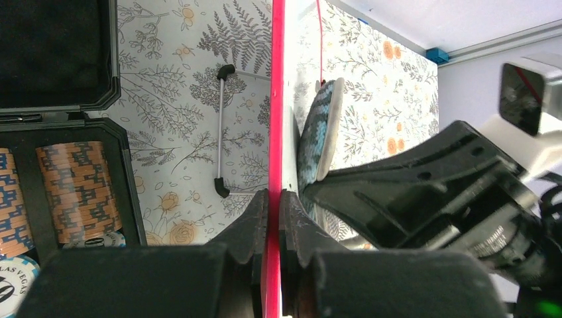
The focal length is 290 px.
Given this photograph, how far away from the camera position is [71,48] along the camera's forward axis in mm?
195

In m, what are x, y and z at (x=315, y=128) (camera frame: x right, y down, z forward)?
(0.022, -0.023, 0.194)

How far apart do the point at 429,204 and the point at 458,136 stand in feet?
0.163

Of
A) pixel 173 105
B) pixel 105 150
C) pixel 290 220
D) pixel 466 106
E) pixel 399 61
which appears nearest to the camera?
pixel 290 220

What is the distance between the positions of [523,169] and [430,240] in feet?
0.224

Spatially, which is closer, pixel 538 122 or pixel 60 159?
pixel 538 122

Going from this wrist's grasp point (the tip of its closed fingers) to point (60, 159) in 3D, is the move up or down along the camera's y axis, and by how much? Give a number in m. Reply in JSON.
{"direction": "up", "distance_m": 0.020}

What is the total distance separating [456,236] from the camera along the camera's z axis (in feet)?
0.593

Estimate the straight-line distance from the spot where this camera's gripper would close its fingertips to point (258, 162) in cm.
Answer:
22.8

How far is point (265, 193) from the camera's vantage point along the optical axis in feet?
0.425

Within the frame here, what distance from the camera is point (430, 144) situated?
200 mm

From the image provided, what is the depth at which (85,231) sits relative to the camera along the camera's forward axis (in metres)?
0.193

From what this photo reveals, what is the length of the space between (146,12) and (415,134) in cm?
59.3

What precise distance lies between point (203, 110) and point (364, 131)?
31.7 centimetres

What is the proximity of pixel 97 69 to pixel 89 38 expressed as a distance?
21mm

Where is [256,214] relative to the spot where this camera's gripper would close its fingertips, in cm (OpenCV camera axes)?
(-0.7, 0.0, -4.6)

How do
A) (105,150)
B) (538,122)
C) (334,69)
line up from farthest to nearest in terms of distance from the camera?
(334,69)
(105,150)
(538,122)

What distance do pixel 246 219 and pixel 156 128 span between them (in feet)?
0.769

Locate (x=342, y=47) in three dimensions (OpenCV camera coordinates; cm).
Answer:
(10.5, -20.1, 49.7)

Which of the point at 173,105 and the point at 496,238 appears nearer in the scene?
the point at 496,238

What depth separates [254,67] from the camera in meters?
0.374

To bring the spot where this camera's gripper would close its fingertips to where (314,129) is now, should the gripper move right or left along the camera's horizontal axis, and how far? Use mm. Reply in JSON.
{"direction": "right", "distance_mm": 24}

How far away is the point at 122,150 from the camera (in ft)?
0.739

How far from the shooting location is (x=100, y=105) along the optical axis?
213mm

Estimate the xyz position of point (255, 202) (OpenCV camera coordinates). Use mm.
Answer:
(-11, 17, 119)

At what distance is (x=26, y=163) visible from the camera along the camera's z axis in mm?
187

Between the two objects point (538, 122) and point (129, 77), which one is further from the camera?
point (129, 77)
